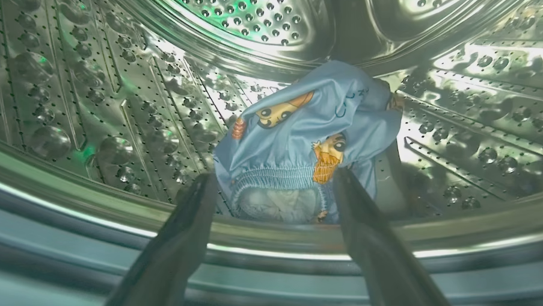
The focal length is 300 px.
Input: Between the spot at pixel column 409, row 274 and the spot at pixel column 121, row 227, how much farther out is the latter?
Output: By about 8.4 centimetres.
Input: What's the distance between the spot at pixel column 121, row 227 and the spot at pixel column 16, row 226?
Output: Approximately 4.4 centimetres.
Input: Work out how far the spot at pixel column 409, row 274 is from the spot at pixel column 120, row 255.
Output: roughly 13.5 centimetres
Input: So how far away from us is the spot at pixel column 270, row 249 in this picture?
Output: Somewhere near 16.2 centimetres.
